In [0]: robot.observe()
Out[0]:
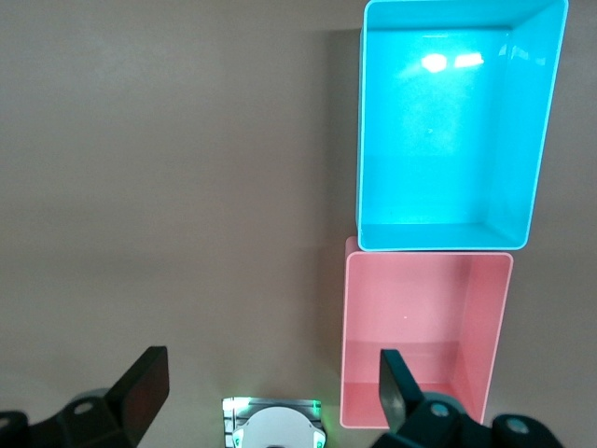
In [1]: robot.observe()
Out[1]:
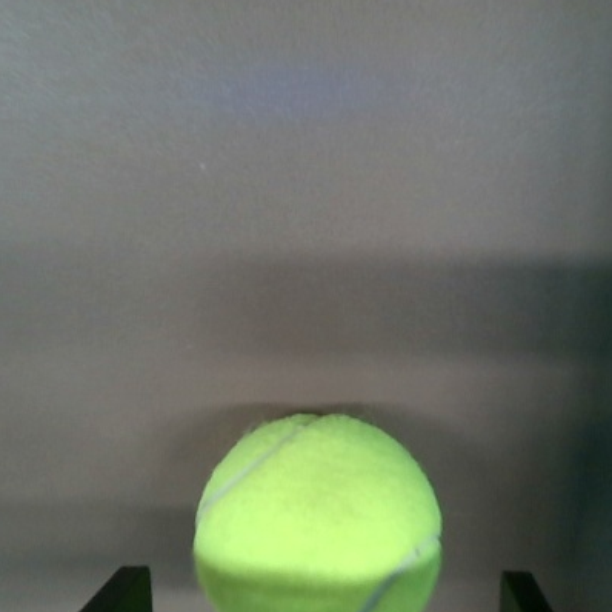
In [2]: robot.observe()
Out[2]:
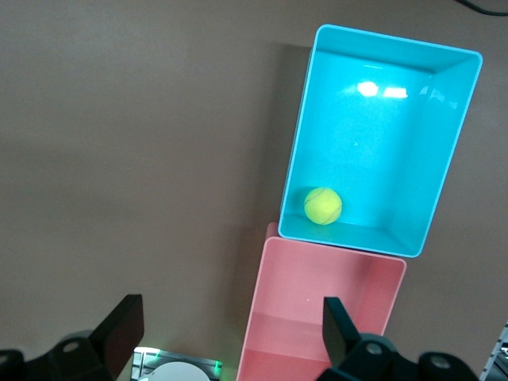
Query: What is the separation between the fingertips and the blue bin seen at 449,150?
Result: About 44.9cm straight-line.
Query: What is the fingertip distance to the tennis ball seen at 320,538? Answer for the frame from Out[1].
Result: I estimate 2.4cm.
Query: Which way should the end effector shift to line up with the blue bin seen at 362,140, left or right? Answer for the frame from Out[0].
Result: Right, as far as I can tell.
